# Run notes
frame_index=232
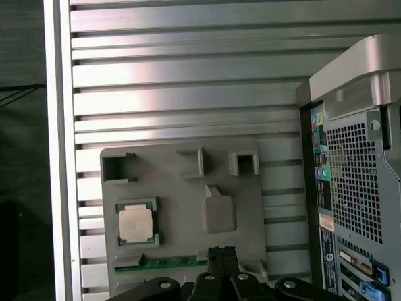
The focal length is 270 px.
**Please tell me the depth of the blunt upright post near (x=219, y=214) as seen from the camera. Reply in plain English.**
Close to 0.228 m.

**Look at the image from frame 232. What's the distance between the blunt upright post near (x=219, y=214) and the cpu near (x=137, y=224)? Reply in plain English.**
Just about 0.162 m.

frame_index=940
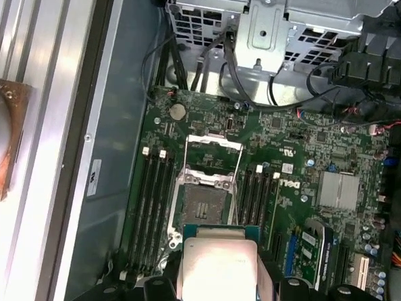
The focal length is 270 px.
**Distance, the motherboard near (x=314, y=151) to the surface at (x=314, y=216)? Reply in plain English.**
Roughly 0.080 m.

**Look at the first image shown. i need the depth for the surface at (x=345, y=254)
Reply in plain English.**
About 0.321 m from the camera.

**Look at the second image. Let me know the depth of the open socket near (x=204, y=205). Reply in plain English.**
Its depth is about 0.324 m.

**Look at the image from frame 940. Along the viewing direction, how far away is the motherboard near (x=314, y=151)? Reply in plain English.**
Somewhere near 0.329 m.

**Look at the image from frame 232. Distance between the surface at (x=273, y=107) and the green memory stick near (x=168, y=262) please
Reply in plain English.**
I get 0.255 m.

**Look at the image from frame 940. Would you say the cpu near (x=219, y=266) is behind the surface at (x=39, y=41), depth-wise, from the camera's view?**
nope

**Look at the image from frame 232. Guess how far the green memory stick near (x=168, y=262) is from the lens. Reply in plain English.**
Somewhere near 0.350 m.

